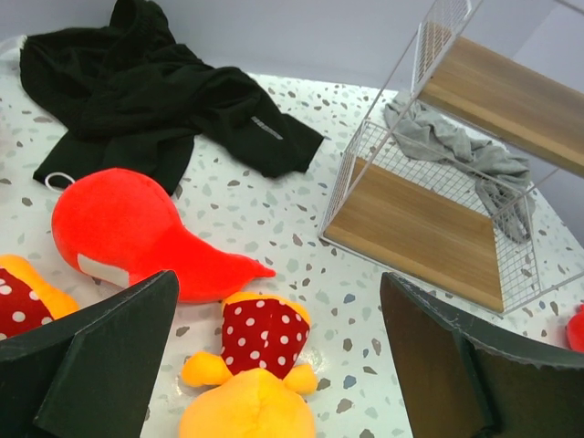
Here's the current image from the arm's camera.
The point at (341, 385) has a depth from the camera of 39.6 centimeters.
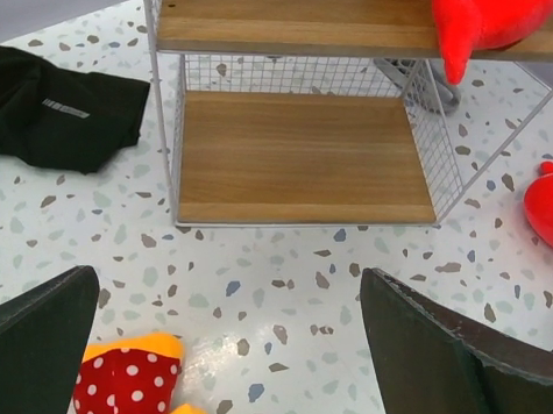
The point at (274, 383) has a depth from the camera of 42.5 centimeters.
